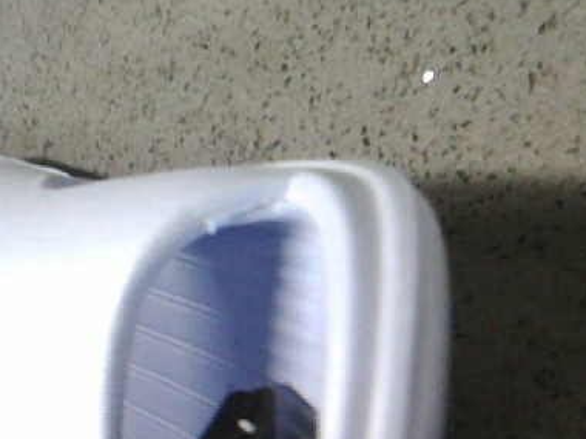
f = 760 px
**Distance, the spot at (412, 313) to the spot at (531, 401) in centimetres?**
8.8

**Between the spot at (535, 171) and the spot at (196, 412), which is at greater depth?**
spot at (535, 171)

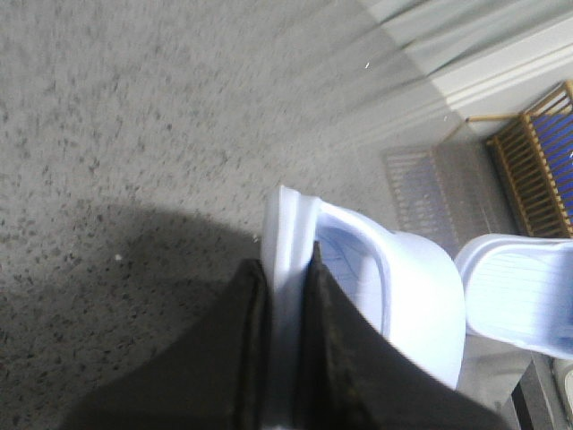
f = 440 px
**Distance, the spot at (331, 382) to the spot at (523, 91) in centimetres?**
132.6

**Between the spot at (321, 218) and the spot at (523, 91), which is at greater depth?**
spot at (523, 91)

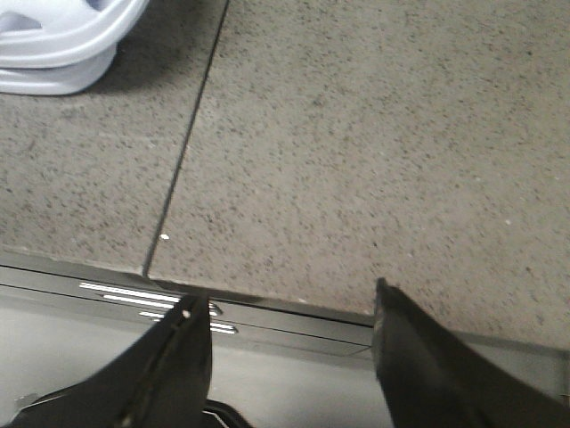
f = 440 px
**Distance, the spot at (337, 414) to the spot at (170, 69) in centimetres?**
87.7

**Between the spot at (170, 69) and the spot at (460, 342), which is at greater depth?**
spot at (170, 69)

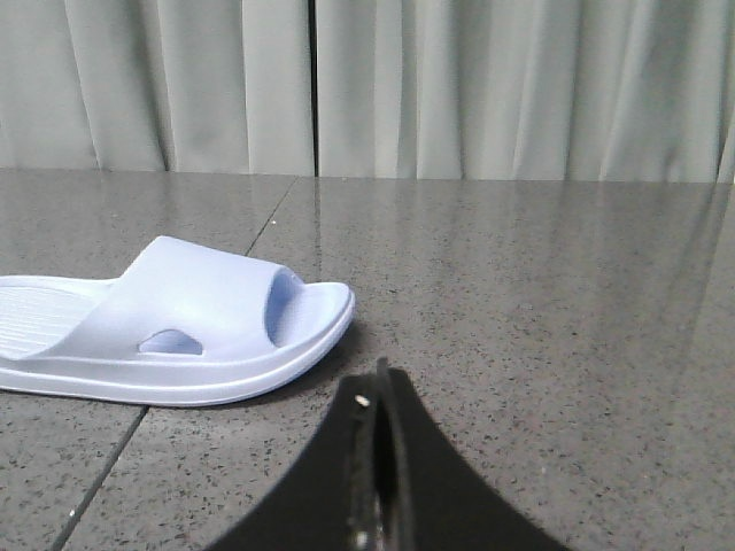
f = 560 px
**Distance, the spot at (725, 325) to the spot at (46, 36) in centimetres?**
77.6

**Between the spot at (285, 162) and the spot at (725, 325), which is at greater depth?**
spot at (285, 162)

